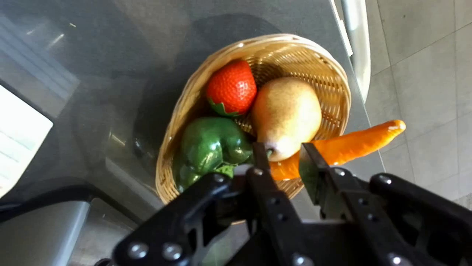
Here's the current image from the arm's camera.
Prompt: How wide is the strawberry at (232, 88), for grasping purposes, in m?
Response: about 0.042 m

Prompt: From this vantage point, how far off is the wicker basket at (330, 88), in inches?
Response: about 9.0 in

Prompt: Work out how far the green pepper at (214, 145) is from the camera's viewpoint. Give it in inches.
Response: about 8.2 in

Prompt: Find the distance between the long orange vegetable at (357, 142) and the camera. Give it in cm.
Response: about 19.9 cm

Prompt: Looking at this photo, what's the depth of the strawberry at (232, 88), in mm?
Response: about 210 mm

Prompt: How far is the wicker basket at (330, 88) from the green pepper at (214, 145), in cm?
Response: about 11.0 cm

